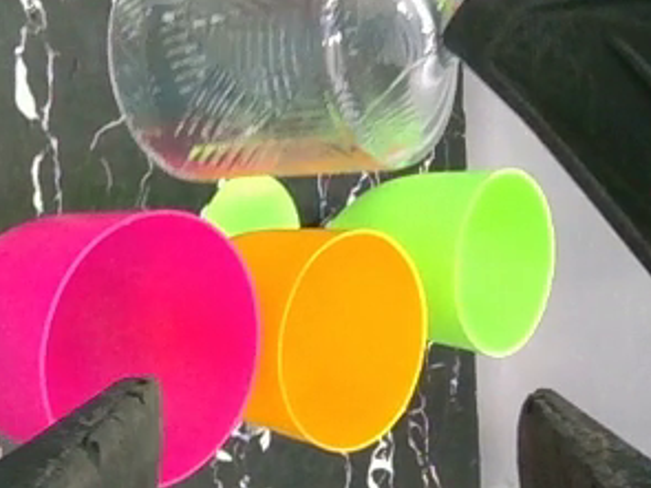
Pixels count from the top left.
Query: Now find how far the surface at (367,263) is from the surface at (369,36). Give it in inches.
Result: 6.2 inches.
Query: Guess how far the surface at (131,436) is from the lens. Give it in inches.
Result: 5.0 inches.
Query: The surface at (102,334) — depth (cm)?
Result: 34.3 centimeters.
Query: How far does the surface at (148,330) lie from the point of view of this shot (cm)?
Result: 33.5 centimeters.
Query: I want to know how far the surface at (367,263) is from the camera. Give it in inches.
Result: 14.8 inches.
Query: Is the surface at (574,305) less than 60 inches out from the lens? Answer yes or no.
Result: Yes.
